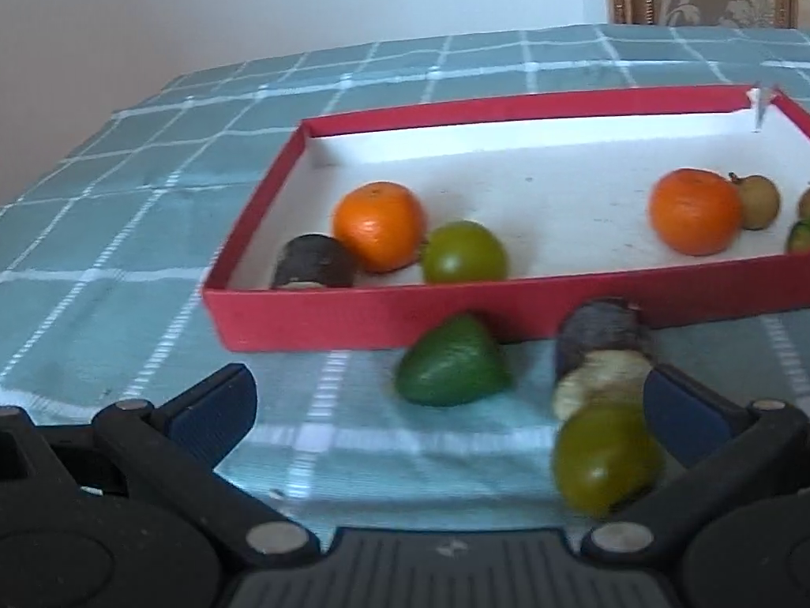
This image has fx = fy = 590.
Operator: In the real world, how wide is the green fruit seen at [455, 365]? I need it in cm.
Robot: 3.8
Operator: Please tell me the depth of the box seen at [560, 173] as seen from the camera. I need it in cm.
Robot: 33.8
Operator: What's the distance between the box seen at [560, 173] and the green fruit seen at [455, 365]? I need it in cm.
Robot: 17.9
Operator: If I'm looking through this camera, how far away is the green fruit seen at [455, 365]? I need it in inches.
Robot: 7.5
